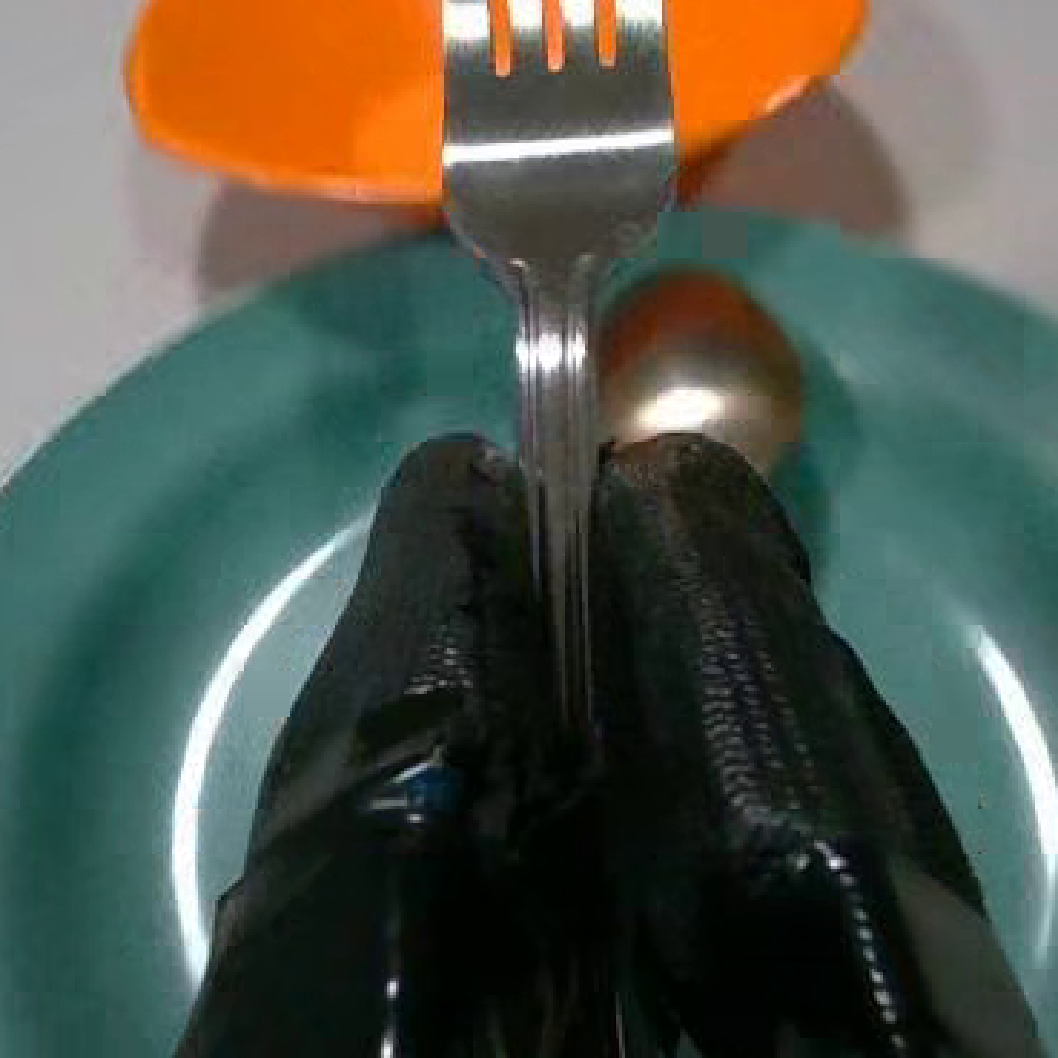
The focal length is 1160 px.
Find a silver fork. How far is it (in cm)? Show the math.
Pixel: (560, 153)
Edge pixels: (451, 222), (655, 222)
Size in the image = 655 - 451 = 204 px
Actual size ≈ 2.1 cm
Depth = focal length · actual size / size in the image = 1160 · 2.1 / 204 = 11.9 cm
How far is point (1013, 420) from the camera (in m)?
0.19
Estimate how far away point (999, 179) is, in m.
0.29
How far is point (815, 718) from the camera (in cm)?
6.2
